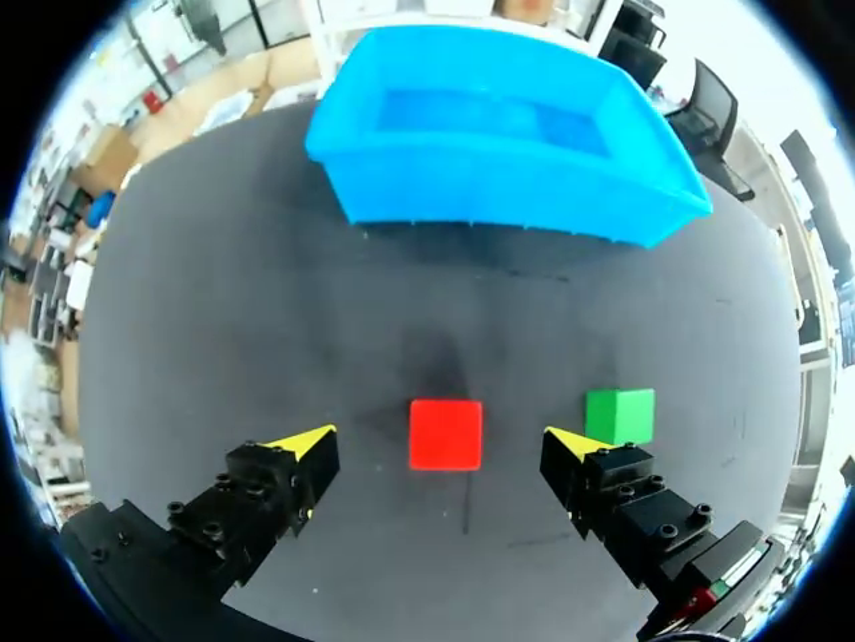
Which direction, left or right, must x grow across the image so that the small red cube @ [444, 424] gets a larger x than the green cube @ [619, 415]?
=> Left
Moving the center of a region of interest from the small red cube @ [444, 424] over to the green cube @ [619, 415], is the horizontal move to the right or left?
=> Right
